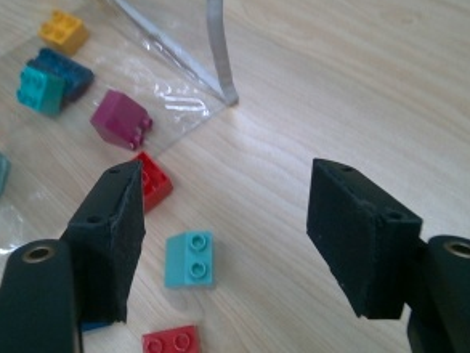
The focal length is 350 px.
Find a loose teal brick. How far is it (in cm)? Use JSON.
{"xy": [193, 257], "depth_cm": 20.9}
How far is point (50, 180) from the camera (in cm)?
27.8
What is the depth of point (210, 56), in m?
0.312
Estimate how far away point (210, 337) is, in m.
0.216
